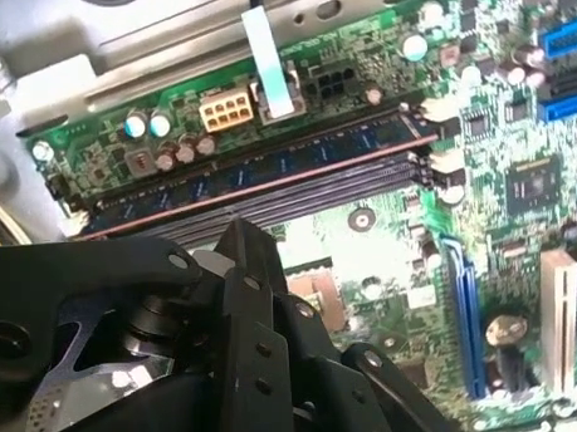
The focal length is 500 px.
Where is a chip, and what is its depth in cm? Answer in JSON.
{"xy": [531, 182], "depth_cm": 20.8}
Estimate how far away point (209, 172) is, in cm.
19.7
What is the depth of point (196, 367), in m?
0.098
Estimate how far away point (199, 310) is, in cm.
11.1
